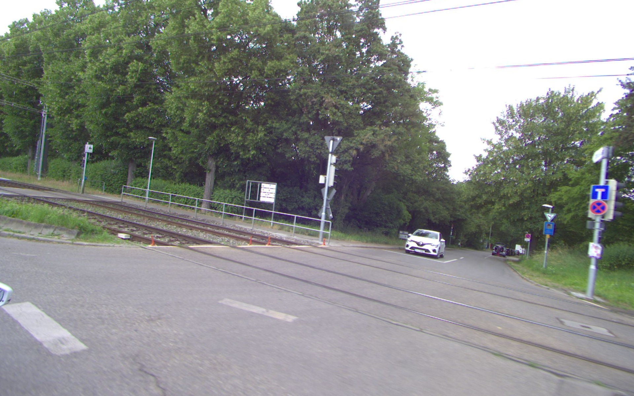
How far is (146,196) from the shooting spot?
2226 cm

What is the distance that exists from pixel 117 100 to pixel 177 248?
1901cm

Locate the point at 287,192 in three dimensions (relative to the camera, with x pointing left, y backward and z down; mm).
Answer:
(1941, -20541, -897)

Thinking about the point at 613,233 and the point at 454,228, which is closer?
the point at 613,233

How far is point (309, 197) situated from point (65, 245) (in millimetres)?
14657

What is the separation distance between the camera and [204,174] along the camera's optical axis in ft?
76.1

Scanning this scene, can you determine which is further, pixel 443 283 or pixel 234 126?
pixel 234 126

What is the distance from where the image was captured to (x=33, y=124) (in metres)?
29.8

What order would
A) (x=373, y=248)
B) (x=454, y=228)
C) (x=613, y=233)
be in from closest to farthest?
1. (x=373, y=248)
2. (x=613, y=233)
3. (x=454, y=228)

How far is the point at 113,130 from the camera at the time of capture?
22504 mm

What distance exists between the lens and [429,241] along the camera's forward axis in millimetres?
16981

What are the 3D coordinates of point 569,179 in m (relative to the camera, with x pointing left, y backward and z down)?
(-24.10, -31.29, -2.55)

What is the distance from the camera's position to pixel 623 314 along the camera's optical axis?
8.00 m

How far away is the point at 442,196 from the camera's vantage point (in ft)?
131

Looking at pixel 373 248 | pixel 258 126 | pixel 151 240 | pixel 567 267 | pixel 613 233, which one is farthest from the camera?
pixel 613 233

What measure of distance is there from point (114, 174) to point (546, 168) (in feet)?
136

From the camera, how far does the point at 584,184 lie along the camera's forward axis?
25049mm

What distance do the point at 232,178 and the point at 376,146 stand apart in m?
8.65

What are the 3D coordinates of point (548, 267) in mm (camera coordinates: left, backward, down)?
(-14398, -20395, 3649)

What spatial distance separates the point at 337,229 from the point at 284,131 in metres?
6.95

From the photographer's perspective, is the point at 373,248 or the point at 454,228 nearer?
the point at 373,248

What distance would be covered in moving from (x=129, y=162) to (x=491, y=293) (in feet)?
78.9

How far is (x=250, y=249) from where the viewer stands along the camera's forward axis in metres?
9.42
